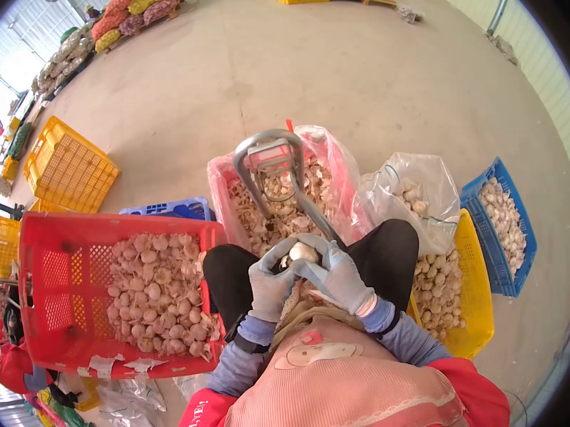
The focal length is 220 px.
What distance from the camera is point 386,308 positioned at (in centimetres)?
30.6

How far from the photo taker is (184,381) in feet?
2.285

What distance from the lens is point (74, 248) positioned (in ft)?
1.653

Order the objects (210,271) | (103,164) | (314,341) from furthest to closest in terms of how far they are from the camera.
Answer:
(103,164), (210,271), (314,341)

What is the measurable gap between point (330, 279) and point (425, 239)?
0.315 metres

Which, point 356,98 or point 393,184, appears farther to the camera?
point 356,98

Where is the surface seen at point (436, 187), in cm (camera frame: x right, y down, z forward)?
(51.0, -9.0, 60.2)

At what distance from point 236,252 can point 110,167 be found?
1038mm

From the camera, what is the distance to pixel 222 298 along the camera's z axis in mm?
449

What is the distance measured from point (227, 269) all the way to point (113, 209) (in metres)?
0.952

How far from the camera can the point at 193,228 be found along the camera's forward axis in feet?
1.875

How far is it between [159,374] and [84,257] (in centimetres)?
49.3

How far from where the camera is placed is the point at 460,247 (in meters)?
0.660

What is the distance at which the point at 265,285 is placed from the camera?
0.340 meters

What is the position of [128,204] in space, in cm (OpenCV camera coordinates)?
(-83.5, -5.4, 96.0)

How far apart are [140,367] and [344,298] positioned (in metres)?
0.501

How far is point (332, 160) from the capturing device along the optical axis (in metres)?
0.646

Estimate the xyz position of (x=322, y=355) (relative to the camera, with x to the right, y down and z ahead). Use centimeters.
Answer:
(5.4, 18.9, 24.5)

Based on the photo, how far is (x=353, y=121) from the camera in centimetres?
104.0

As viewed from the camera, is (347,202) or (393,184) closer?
(393,184)

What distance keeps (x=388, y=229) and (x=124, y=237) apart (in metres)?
0.767

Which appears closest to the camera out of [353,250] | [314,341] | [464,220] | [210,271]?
[314,341]

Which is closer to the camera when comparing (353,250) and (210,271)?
(210,271)
